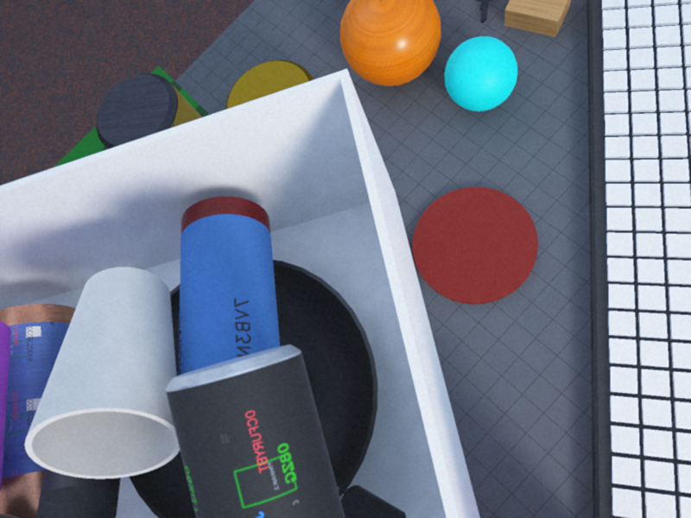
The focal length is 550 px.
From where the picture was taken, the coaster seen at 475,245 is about 0.429 meters away.
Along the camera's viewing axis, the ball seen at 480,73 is 0.417 meters out.
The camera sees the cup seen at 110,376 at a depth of 0.281 meters.
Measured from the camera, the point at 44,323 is 0.439 meters away.
